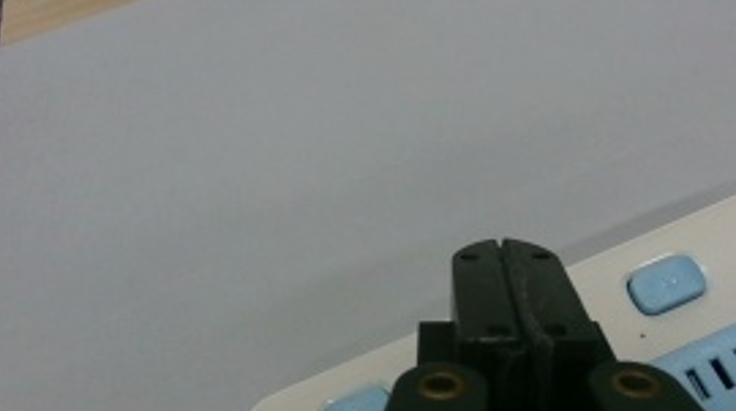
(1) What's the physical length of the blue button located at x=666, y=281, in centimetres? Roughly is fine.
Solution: 2
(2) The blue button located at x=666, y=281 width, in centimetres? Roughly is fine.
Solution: 1
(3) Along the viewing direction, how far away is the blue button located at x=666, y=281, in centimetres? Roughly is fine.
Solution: 15
